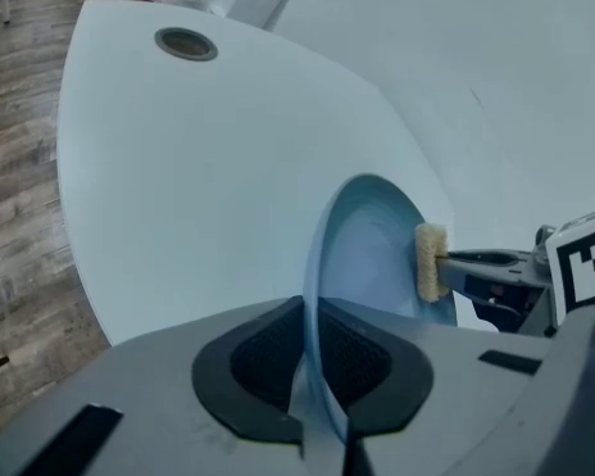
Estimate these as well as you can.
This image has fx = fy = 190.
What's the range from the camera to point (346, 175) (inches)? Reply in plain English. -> The camera is 8.2 inches from point (346, 175).
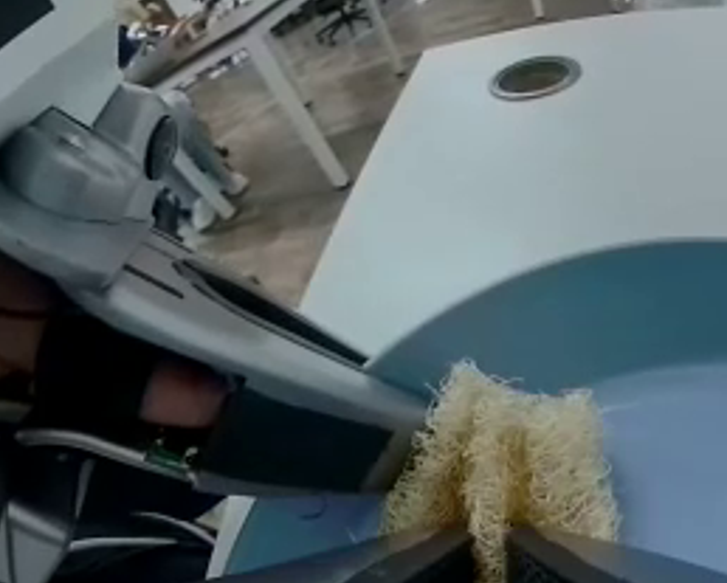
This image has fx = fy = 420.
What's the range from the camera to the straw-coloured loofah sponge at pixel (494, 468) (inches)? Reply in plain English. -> The camera is 4.2 inches from the straw-coloured loofah sponge at pixel (494, 468).
